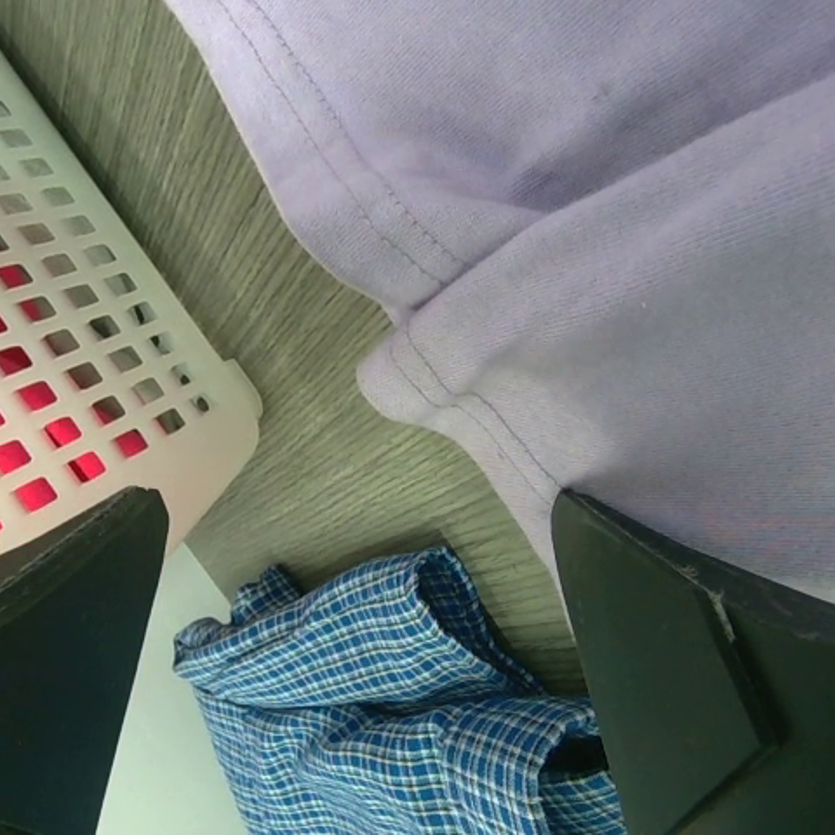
the blue checked t-shirt at (392, 696) lateral offset from jaws = 0.009 m right
